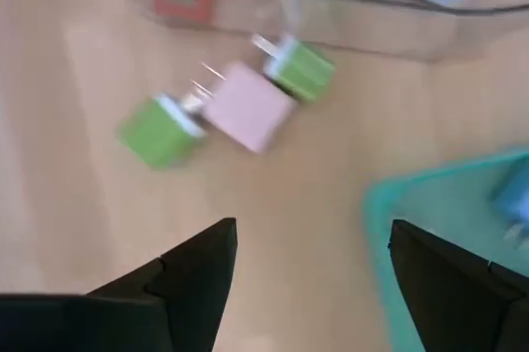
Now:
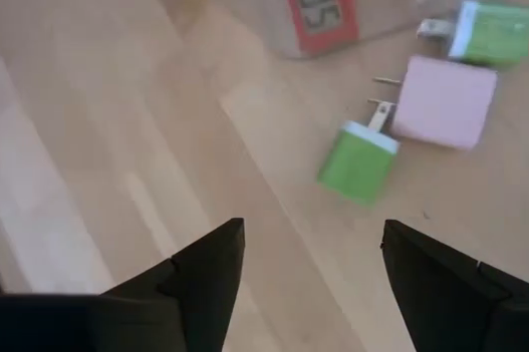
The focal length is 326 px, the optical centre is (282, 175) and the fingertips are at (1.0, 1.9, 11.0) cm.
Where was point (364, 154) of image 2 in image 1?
[162, 125]
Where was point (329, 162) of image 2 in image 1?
[131, 121]
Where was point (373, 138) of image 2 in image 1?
[176, 115]
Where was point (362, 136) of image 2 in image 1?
[167, 110]
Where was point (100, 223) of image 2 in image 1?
out of view
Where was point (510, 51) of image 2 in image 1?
[309, 89]
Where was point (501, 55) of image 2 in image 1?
[302, 89]
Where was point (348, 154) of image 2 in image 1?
[149, 120]
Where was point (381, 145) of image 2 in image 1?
[181, 124]
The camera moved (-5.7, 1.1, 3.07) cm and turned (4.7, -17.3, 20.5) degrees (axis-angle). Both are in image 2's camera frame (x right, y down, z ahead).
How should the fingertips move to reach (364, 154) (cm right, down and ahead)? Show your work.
In image 1: (162, 125)
Lens distortion: small
Corrected for the turn = (162, 125) rotated by (-4.7, 17.3, -20.5) degrees = (259, 179)
Disparity in x = 259 - 364 = -105 px
Pixels from centre = 259 - 282 = -23 px
Depth = (focal length · move right - pixels from centre · move ahead) / disparity = (326 · (-5.7) - (-23) · 3.07) / (-105) = (-1858.2 - (-70.61)) / (-105) = -1787.59 / (-105) = 17.0 cm
Right of the camera = (x - centre x) · depth / focal length = (364 - 282) · 17.0 / 326 = 4.3 cm
Down from the camera = (y - centre y) · depth / focal length = (154 - 175) · 17.0 / 326 = -1.1 cm
Offset = (right, down, depth) - fingertips = (4.3, -1.1, 17.0) - (1.0, 1.9, 11.0) = (3.3, -3.0, 6.0) cm
Would the fingertips close on that exact spot? no
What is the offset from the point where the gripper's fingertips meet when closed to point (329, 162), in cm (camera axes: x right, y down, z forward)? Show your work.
In image 1: (131, 121)
Lens distortion: small
Corrected for the turn = (131, 121) rotated by (-4.7, 17.3, -20.5) degrees = (234, 186)
Disparity in x = 234 - 329 = -95 px
Pixels from centre = 234 - 282 = -48 px
Depth = (focal length · move right - pixels from centre · move ahead) / disparity = (326 · (-5.7) - (-48) · 3.07) / (-95) = (-1858.2 - (-147.36)) / (-95) = -1710.84 / (-95) = 18.0 cm
Right of the camera = (x - centre x) · depth / focal length = (329 - 282) · 18.0 / 326 = 2.6 cm
Down from the camera = (y - centre y) · depth / focal length = (162 - 175) · 18.0 / 326 = -0.7 cm
Offset = (right, down, depth) - fingertips = (2.6, -0.7, 18.0) - (1.0, 1.9, 11.0) = (1.6, -2.6, 7.0) cm
Would the fingertips close on that exact spot? no
